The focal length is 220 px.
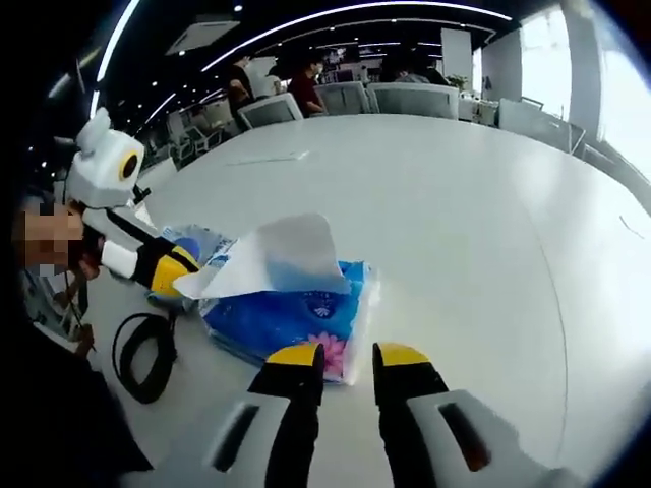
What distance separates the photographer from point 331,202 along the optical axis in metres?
0.32

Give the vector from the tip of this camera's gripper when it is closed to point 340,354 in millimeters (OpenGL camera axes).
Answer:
(-13, -14, -1)

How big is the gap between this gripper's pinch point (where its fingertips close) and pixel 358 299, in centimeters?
2.8

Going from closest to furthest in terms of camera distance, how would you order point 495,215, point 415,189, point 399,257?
point 399,257, point 495,215, point 415,189

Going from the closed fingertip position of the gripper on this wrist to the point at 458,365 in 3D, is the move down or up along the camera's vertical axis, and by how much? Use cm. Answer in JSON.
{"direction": "down", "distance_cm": 3.7}

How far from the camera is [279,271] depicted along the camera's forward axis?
0.437 ft

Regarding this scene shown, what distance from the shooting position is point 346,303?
14.3 centimetres

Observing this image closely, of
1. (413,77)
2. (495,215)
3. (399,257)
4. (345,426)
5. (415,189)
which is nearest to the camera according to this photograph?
(345,426)

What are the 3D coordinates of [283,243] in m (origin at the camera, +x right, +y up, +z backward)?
(-0.036, 0.003, -0.127)

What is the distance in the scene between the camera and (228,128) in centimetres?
323.9

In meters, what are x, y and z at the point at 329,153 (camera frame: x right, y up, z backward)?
(-0.034, 0.232, -0.489)

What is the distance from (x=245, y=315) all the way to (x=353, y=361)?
89 mm

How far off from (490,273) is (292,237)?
7.85 inches

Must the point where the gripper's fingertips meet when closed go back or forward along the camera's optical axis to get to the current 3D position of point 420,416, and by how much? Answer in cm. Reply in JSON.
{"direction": "back", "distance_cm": 8.1}

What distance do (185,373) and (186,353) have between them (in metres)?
0.02

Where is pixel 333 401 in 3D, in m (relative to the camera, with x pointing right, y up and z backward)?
(-0.007, -0.112, -0.128)

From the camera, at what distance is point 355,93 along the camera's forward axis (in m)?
1.16

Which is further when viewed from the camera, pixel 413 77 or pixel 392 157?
pixel 413 77

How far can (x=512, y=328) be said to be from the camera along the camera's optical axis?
0.14 meters

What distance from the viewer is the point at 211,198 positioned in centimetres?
40.7

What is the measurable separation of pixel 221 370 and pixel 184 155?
4.67 meters

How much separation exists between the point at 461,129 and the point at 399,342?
820mm

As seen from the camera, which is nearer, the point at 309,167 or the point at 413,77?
the point at 309,167

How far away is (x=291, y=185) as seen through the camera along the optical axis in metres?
0.38

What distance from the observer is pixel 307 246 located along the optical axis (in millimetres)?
125

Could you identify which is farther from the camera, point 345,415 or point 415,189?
point 415,189

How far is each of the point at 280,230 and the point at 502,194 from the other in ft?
1.21
